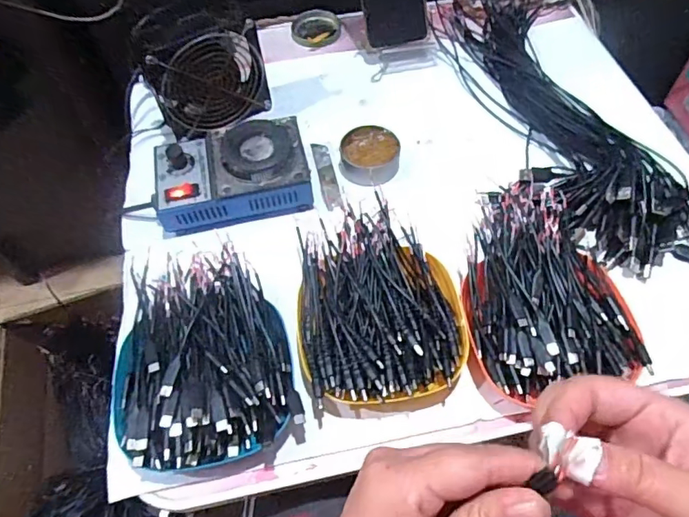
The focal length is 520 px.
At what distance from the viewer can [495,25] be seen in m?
0.670

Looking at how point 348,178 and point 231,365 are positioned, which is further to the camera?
point 348,178

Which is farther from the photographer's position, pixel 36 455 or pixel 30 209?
pixel 30 209

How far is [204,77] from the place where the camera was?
556 millimetres

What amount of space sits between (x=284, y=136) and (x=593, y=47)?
43.9 centimetres

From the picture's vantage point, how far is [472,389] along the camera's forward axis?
43.1 cm

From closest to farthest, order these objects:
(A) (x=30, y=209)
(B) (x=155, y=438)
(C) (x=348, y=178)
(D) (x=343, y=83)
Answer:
(B) (x=155, y=438) → (C) (x=348, y=178) → (D) (x=343, y=83) → (A) (x=30, y=209)

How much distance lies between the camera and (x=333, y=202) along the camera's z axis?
0.555 metres

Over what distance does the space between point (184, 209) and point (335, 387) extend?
0.230 m

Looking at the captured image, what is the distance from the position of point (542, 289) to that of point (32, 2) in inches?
27.73

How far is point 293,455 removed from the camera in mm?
411

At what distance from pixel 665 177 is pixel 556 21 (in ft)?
1.036

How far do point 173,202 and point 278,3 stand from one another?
313mm

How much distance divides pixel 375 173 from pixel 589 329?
0.258 metres

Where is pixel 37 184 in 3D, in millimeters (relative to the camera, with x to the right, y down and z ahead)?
(-641, -155, 1126)

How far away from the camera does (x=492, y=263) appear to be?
439 mm

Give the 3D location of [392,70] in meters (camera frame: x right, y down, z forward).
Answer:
(0.061, -0.236, 0.655)

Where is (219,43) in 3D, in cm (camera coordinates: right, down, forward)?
(-13.0, -22.5, 55.3)

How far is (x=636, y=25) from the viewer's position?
0.920m

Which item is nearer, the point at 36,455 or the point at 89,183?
the point at 36,455

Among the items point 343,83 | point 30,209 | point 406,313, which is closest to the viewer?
point 406,313

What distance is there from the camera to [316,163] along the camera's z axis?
1.895 ft

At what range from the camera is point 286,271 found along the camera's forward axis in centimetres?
46.2
